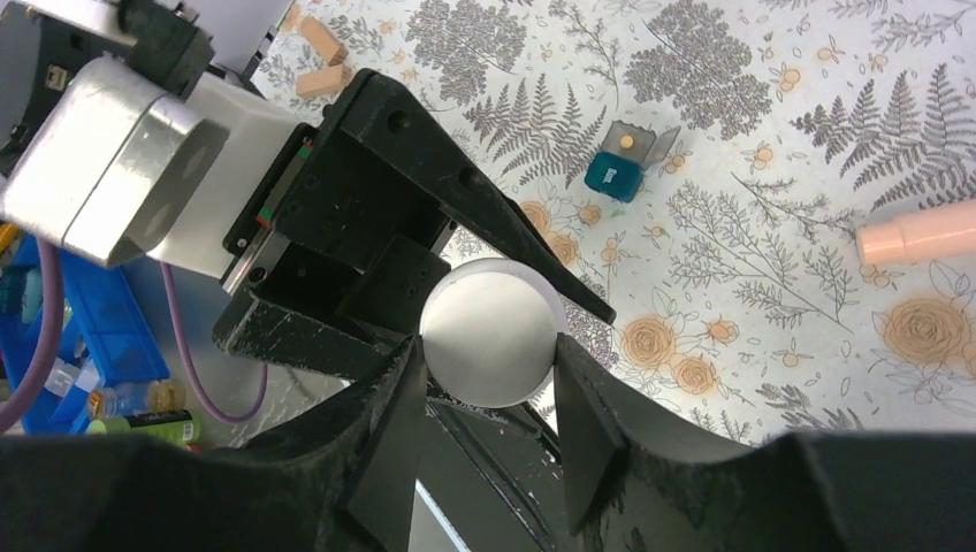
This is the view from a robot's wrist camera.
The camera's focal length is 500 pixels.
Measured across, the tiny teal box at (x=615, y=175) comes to 4.2 cm.
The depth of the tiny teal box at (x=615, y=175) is 39.2 cm.
